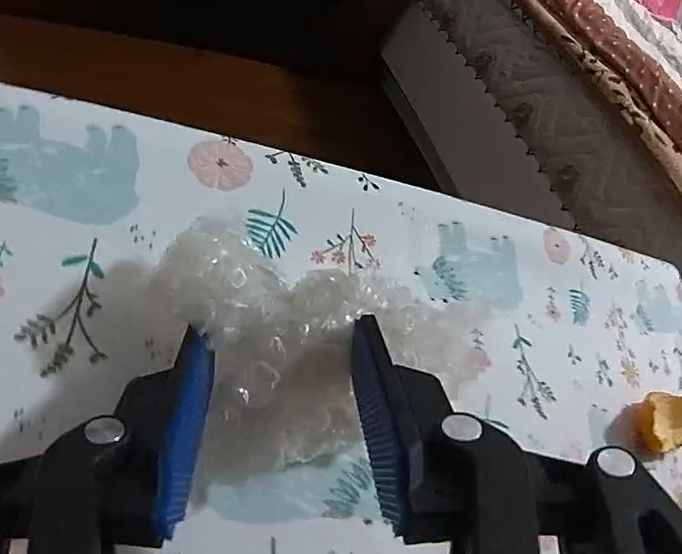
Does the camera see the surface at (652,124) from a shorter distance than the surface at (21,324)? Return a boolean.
False
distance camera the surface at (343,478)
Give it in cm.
15.1 centimeters
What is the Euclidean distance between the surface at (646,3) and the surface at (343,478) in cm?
225.8 centimeters
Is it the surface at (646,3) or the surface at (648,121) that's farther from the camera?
The surface at (646,3)
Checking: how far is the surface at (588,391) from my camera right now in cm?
23.3 centimeters
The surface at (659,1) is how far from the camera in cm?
177.7 centimeters
